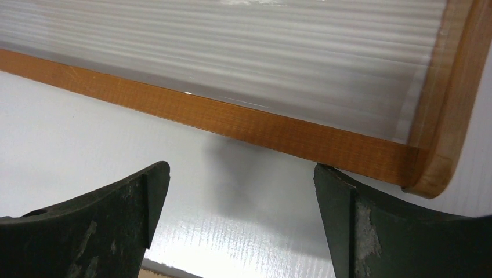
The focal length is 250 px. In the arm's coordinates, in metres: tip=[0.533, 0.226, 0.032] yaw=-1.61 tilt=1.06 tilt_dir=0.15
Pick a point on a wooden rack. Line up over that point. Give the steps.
Wooden rack: at (232, 121)
Going straight down, the gripper lands at: (250, 170)
Offset right in the image ≈ -0.001 m
Offset up in the image ≈ 0.026 m
Image right, in the arm's axes = (cos(yaw), sin(yaw)) = (cos(-1.61), sin(-1.61)) = (-0.039, -0.999)
Image up, in the arm's axes = (-sin(yaw), cos(yaw)) = (0.999, -0.039)
Move = offset right · image right + offset up · image up = -0.001 · (-0.039, -0.999) + 0.026 · (0.999, -0.039) = (0.026, 0.000) m
Goal = tip + move = (0.533, 0.226) + (0.026, 0.000) = (0.559, 0.226) m
Length of the move = √(0.026² + 0.000²) = 0.026 m
Lined up to begin with (within 0.02 m)? 0.026 ≥ 0.02, so no
